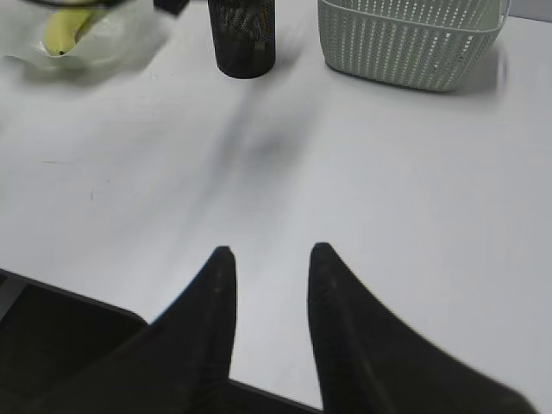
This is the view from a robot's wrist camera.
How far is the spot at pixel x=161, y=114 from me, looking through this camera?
Around 46.8cm.

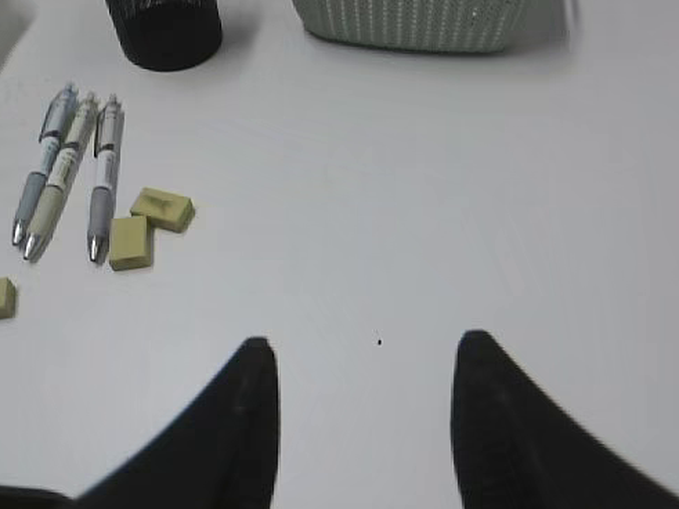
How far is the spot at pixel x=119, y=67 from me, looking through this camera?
Around 49.5cm.

